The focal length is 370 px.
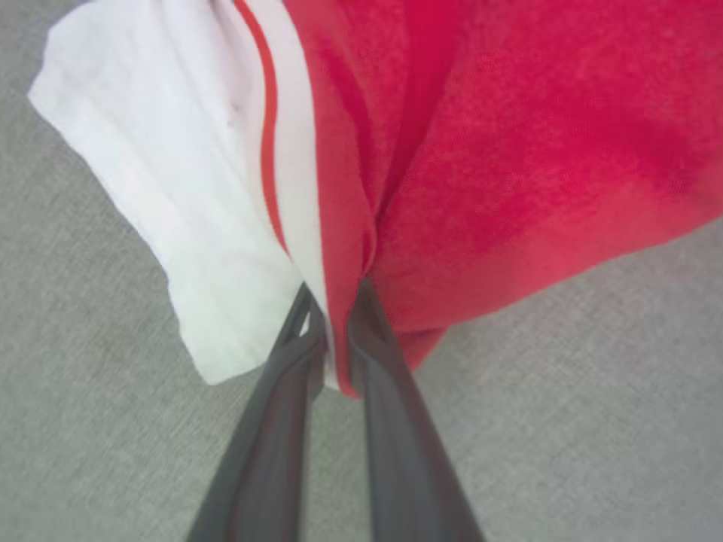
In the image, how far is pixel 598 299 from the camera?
13.4cm

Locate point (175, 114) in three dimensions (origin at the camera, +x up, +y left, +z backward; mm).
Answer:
(56, 66, -126)

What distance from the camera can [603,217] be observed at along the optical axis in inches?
4.90

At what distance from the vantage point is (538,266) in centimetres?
13.0

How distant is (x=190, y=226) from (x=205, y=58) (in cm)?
5.8

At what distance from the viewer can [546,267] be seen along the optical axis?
13.0cm

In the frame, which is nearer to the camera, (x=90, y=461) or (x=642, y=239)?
(x=642, y=239)

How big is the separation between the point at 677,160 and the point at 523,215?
0.184ft

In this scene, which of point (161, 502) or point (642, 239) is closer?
point (642, 239)

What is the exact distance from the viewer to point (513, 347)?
0.449 ft

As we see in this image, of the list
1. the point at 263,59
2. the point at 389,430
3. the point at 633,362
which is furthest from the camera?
the point at 633,362

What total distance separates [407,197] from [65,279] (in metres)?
0.140

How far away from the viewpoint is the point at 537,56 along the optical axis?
0.399ft

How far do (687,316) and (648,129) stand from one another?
70 millimetres

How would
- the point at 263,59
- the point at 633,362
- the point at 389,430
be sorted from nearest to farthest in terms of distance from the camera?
the point at 389,430
the point at 263,59
the point at 633,362

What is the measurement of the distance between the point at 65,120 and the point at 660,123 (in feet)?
0.707

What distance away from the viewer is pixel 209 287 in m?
0.135

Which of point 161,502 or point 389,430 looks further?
point 161,502

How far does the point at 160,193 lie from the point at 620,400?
0.189m

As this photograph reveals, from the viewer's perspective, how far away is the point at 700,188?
4.85 inches

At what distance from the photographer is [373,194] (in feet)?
0.394

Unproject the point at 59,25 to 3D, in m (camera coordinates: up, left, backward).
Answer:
(0.090, 0.110, -0.124)

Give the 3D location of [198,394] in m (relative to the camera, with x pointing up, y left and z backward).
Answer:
(-0.049, 0.064, -0.145)
